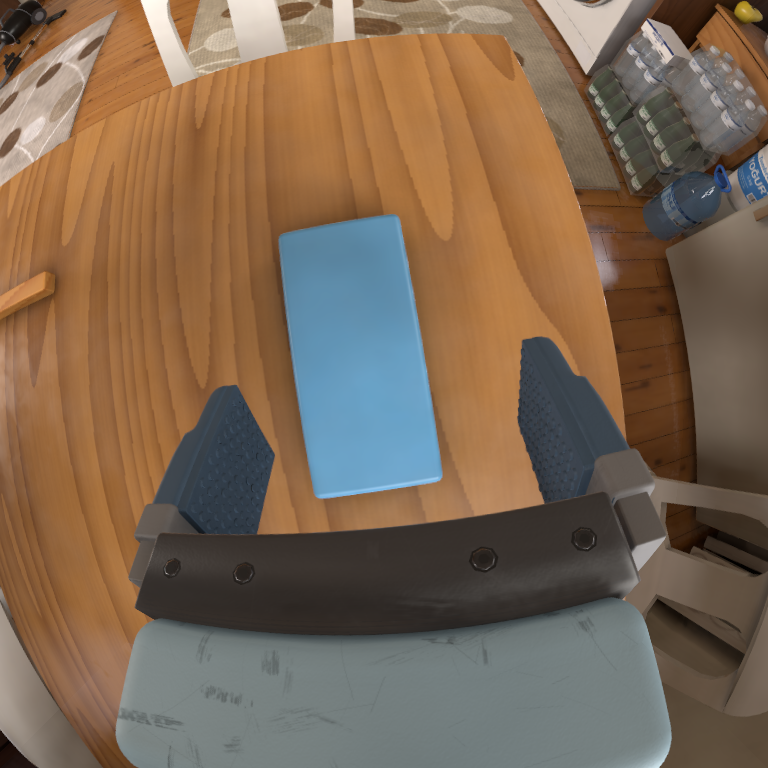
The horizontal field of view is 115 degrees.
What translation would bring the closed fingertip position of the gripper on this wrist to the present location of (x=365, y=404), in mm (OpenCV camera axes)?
(-9, 3, 65)

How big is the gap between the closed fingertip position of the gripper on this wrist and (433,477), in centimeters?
8.0

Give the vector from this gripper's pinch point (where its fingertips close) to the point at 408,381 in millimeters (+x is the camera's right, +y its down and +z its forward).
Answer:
(13, -8, 65)

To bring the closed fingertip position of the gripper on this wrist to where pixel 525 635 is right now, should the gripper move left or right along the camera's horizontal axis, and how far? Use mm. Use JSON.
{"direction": "right", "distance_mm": 21}

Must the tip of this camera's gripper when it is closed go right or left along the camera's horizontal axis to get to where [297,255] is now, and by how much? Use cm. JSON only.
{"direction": "left", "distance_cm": 4.7}

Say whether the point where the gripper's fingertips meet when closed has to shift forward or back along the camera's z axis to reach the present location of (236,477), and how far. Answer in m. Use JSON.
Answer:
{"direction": "back", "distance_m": 0.018}

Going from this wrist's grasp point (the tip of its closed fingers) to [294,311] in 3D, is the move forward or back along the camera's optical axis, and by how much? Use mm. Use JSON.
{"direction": "forward", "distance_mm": 66}

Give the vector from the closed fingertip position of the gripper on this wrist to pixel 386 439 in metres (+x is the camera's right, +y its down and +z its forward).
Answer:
(0.002, 0.021, 0.064)

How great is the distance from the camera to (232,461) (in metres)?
0.114

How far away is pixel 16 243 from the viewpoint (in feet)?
0.765

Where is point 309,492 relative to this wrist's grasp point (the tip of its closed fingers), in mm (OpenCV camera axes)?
(-45, 59, 94)

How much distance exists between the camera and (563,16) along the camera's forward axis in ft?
2.926

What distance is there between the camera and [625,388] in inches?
37.54

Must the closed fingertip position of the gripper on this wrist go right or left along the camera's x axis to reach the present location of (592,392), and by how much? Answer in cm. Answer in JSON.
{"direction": "right", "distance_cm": 5.4}

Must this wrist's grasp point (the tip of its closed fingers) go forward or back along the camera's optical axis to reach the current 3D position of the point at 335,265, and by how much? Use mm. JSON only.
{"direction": "forward", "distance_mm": 66}

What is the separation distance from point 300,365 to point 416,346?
61mm

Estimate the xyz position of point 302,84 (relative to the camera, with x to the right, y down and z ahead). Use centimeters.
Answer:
(-6.4, -23.6, 23.2)

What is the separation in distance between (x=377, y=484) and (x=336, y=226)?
0.141 meters

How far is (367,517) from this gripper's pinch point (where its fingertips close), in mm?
120

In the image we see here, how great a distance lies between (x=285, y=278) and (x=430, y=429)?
11.2cm
